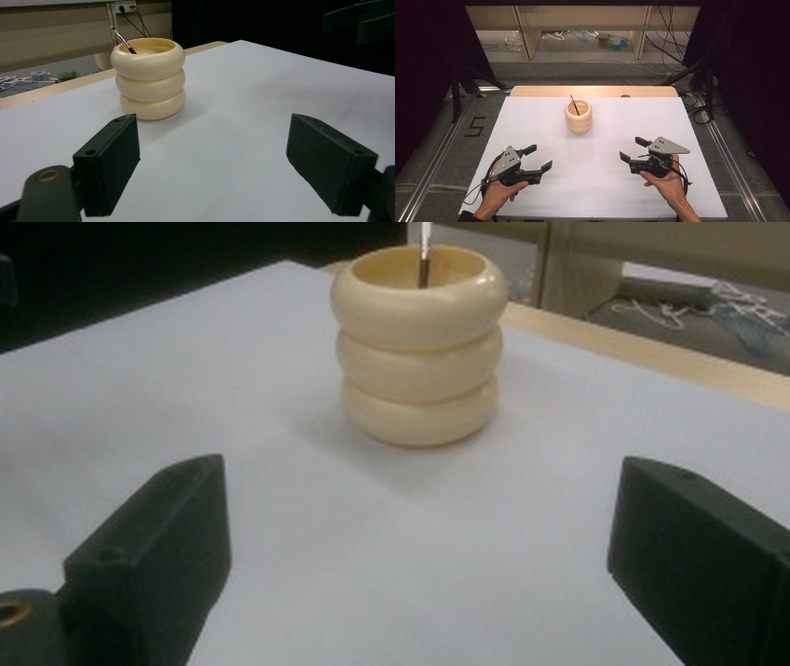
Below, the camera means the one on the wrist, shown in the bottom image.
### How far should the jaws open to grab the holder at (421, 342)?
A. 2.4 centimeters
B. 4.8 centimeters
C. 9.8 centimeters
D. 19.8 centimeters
C. 9.8 centimeters

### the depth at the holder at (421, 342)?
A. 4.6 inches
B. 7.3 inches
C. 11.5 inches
C. 11.5 inches

